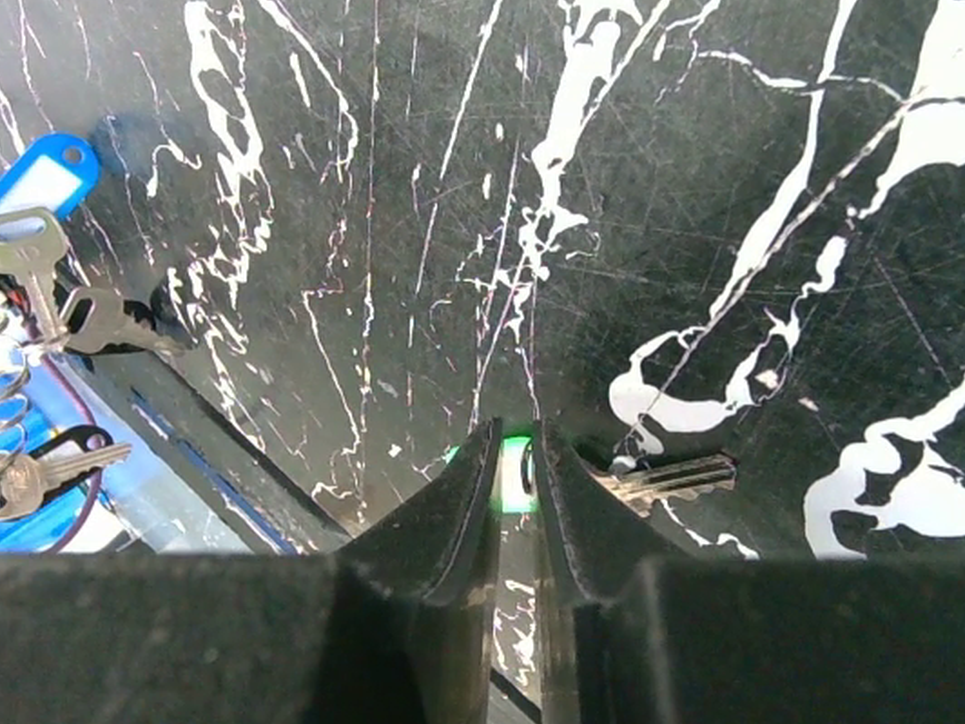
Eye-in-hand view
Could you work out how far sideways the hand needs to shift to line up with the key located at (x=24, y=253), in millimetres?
176 to the left
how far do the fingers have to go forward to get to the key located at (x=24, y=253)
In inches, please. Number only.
4.1
